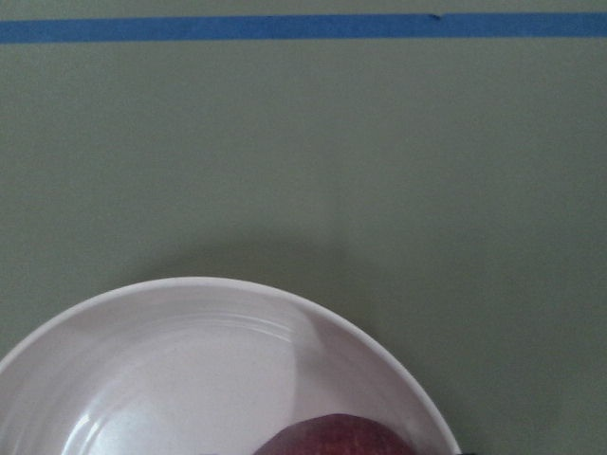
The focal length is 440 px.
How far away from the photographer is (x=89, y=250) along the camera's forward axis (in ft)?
0.609

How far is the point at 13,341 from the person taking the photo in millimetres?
188

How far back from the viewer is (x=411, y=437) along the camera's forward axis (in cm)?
16.1

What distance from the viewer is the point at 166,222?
0.184 m

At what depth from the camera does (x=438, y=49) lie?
0.177 m

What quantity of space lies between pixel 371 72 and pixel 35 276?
0.540ft

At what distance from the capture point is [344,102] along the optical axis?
7.07 inches

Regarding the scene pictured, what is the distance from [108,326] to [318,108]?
0.117m

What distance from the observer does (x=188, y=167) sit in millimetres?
183

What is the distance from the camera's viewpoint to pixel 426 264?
0.178 meters

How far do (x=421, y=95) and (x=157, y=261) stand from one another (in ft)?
0.420

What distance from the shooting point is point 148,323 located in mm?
168

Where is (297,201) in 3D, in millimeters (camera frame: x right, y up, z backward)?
(-3, 11, -181)

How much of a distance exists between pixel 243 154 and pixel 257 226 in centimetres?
3.0

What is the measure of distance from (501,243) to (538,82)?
66mm

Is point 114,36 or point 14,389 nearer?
point 14,389

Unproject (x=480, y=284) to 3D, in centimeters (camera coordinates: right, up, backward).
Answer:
(7.1, -2.2, -17.6)

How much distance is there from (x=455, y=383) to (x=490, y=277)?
4.5 centimetres

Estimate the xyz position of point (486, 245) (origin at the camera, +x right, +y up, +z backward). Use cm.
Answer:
(7.3, -0.6, -17.6)
